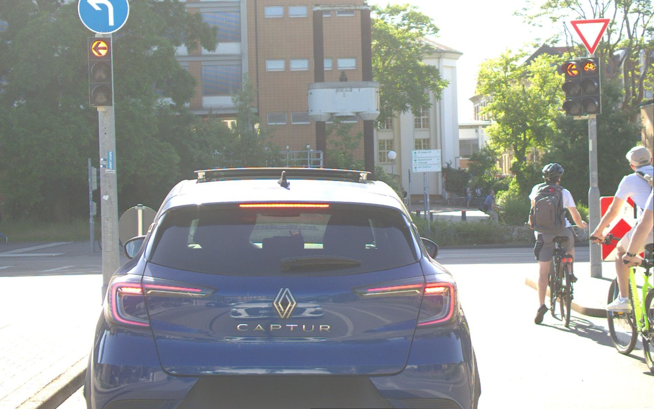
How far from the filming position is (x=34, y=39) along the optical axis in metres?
50.4

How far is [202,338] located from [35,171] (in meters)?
48.6

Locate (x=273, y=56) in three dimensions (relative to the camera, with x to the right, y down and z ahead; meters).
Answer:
(-3.52, -9.73, 79.46)

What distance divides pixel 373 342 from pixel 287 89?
75.1 meters

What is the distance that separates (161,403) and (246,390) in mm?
361

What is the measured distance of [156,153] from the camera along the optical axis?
5328 cm

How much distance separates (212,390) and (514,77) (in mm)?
75190

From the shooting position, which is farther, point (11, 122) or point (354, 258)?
point (11, 122)

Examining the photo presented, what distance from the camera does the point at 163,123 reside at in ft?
174

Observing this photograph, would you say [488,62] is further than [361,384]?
Yes

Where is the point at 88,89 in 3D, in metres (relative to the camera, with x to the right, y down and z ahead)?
(-10.71, -4.97, 52.85)

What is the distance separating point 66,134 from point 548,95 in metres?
35.9

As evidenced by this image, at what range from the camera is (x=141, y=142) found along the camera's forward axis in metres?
56.1

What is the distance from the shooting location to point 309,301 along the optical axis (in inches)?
191

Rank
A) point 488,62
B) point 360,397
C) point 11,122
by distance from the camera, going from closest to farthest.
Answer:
1. point 360,397
2. point 11,122
3. point 488,62

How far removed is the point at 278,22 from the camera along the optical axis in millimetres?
79450

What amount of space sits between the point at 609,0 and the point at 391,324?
69.8m

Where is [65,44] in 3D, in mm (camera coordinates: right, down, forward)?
(-11165, -6671, 50282)

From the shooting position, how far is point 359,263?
16.4 ft

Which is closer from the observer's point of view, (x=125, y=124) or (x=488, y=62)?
(x=125, y=124)

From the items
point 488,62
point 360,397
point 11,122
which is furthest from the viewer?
point 488,62

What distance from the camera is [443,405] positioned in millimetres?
4957

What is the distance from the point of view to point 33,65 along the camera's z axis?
5069cm
